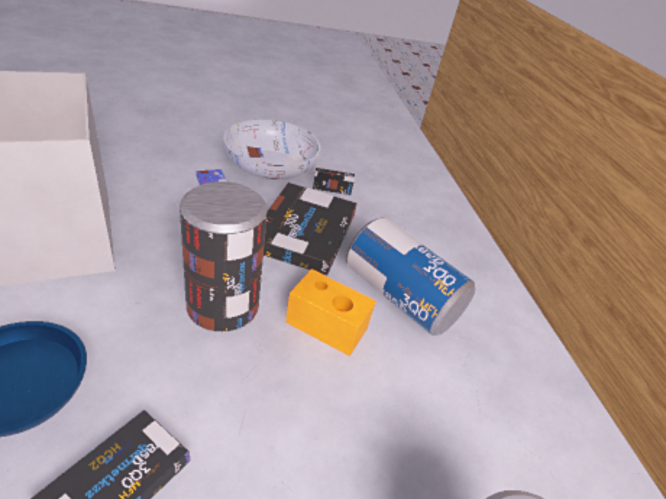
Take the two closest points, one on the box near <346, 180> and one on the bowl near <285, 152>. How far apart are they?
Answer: 0.6 centimetres
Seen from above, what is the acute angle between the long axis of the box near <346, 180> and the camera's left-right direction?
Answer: 2°
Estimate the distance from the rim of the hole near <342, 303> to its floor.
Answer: 1.7 centimetres
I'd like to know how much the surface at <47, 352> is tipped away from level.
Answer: 0°
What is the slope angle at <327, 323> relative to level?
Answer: 90°
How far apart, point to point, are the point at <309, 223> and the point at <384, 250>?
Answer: 11.4 centimetres
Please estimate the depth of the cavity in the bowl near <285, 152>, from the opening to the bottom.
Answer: 3.5 centimetres
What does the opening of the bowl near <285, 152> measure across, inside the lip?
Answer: 12.3 centimetres
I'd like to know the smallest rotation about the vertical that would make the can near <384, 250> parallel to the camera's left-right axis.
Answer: 47°
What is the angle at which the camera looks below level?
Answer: 40°
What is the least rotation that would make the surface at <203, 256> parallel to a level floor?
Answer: 90°
